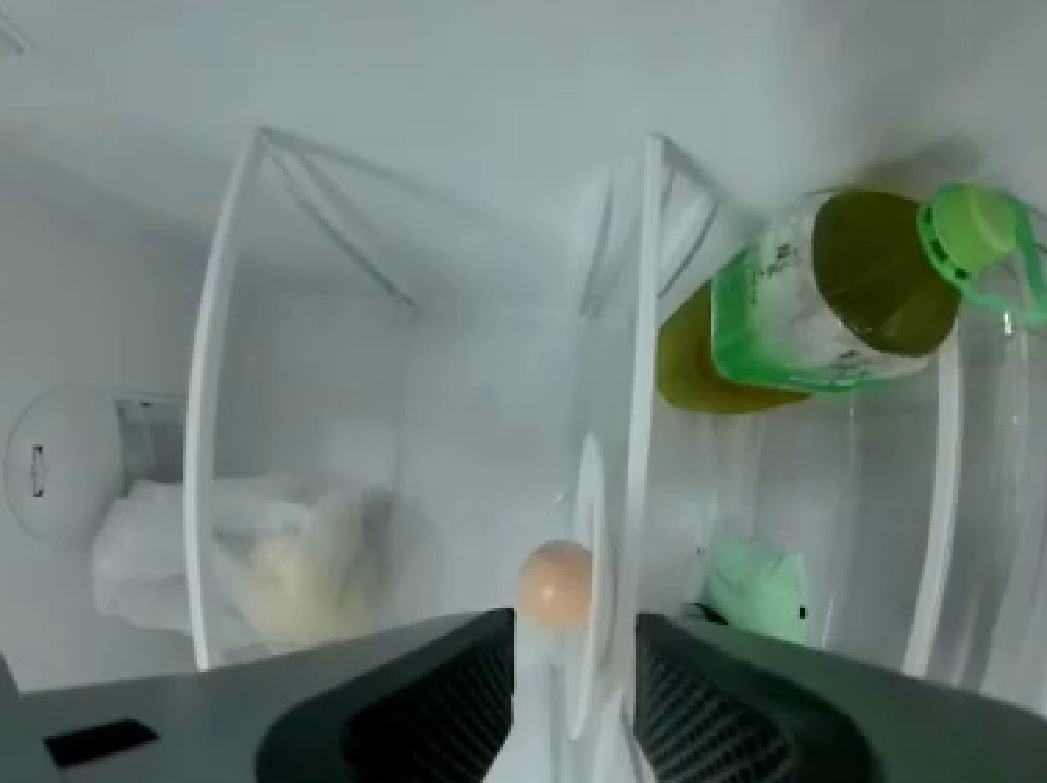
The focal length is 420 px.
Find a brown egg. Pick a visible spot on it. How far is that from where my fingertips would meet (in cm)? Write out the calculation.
Where the fingertips would meet: pixel (556, 617), depth ~ 10.7 cm
Brown egg: pixel (556, 584), depth ~ 18.7 cm
Forward = object depth - fingertip depth = 18.7 - 10.7 = 8.0 cm
Right of the fingertips ~ -0.5 cm
Down from the fingertips ~ 2.3 cm
Total distance = sqrt(forward**2 + right**2 + down**2) = sqrt(8.0**2 + (-0.5)**2 + 2.3**2) = 8.3 cm
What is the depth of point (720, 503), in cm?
44.3
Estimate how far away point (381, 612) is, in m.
0.397
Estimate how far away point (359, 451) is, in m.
0.424
